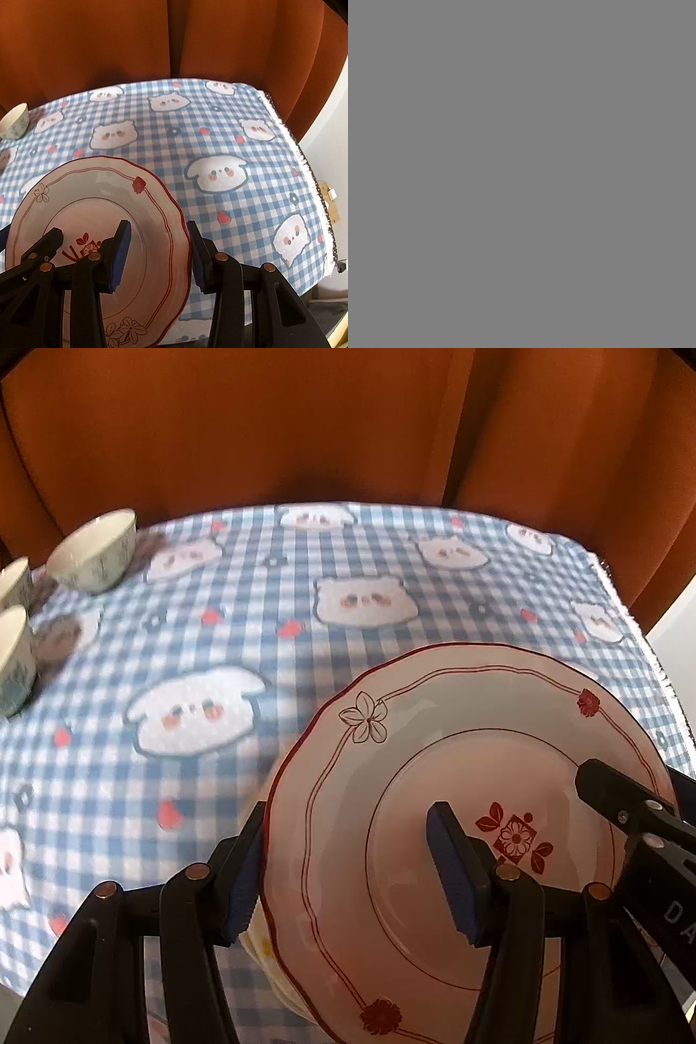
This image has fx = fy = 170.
The surface at (246,93) is more remote from the camera than the orange curtain at (132,54) by 0.10 metres.
The nearer to the camera, of the surface at (233,196) and the surface at (37,215), is the surface at (37,215).
In this image, the depth of the surface at (142,197) is roughly 0.13 metres.
